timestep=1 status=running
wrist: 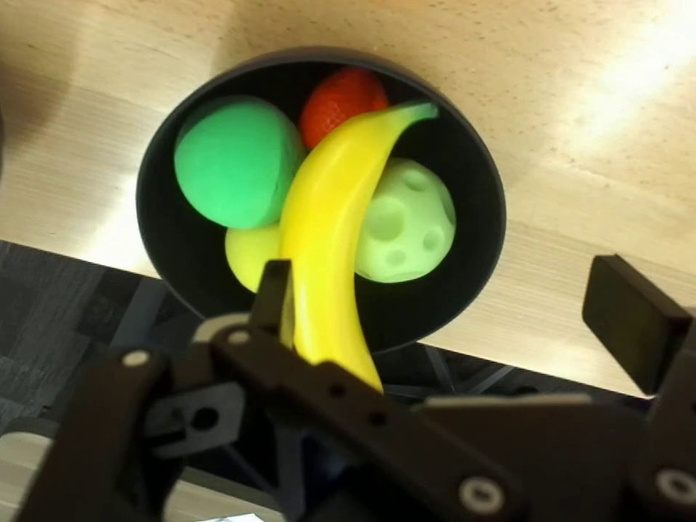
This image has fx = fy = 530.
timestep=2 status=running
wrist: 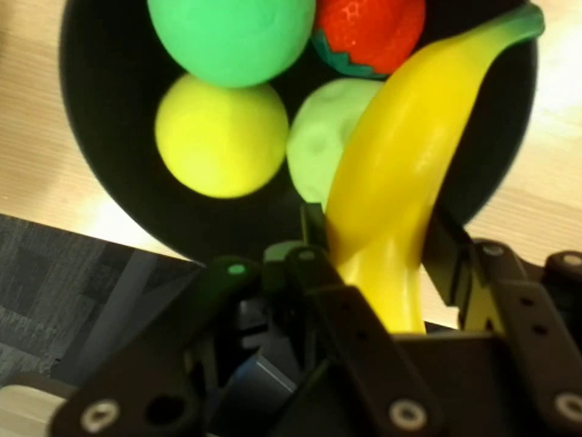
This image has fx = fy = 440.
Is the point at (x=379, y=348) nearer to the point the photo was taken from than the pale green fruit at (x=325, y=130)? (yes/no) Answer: yes
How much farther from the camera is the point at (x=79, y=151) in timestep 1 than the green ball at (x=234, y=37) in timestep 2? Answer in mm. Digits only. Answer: 150
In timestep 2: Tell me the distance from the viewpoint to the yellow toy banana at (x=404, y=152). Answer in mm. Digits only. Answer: 140
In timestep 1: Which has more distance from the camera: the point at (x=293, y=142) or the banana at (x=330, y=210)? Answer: point at (x=293, y=142)
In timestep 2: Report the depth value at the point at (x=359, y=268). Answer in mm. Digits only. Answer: 147
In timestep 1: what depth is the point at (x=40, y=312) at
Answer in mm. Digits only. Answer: 1701
